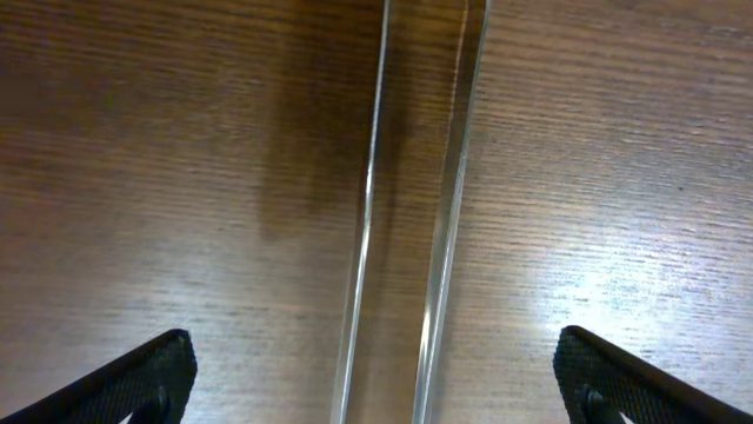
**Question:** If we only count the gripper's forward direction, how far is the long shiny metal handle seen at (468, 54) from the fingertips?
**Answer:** Around 35 mm

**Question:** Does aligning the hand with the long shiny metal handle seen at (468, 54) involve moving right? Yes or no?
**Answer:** Yes

